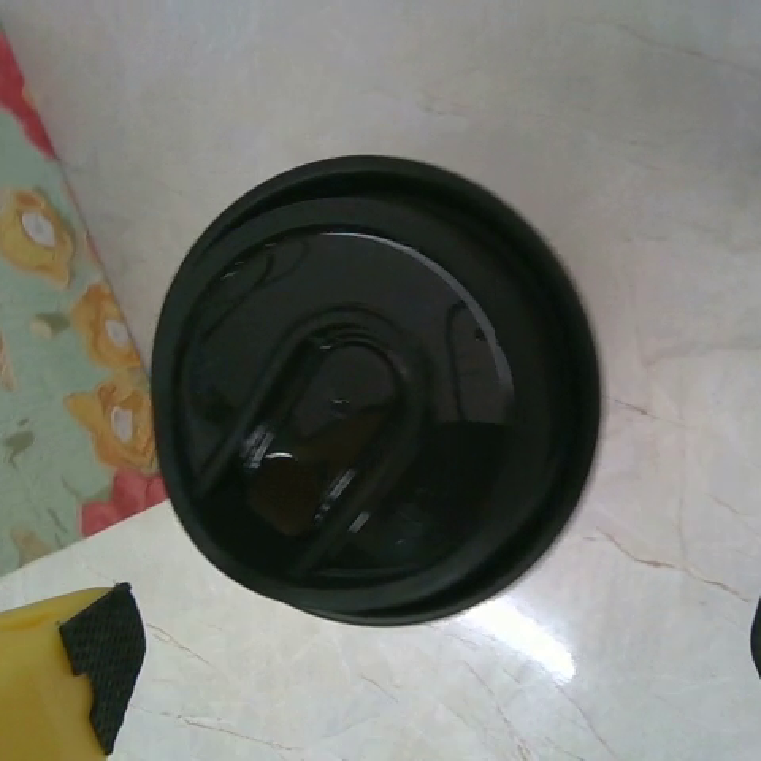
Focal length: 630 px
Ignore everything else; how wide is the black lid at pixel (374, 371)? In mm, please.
Looks like 79mm.

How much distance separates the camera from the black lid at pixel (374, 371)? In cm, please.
10.4cm.

